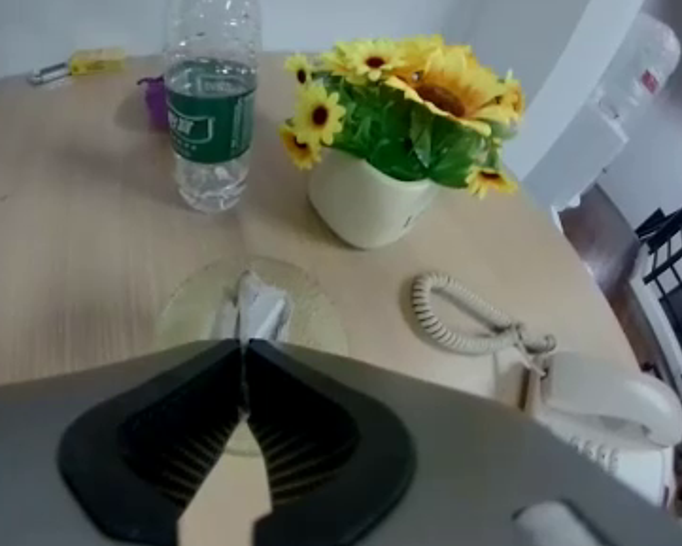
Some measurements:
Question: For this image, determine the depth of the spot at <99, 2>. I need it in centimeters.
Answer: 19.7cm.

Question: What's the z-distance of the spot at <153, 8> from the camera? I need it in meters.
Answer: 0.256m.

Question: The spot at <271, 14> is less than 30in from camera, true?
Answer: Yes.

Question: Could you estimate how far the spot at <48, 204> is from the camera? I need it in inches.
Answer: 6.4in.

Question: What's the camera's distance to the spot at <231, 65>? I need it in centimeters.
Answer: 12.7cm.

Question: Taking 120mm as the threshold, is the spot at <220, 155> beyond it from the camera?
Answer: Yes.

